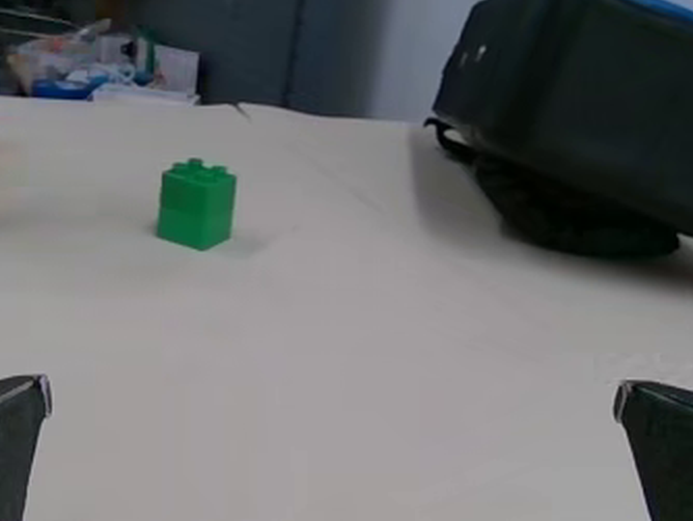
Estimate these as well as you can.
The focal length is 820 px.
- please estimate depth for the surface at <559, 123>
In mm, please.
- About 508 millimeters from the camera.
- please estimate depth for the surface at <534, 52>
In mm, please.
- About 514 millimeters from the camera.
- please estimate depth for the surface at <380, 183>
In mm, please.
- About 637 millimeters from the camera.
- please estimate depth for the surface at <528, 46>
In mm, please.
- About 517 millimeters from the camera.
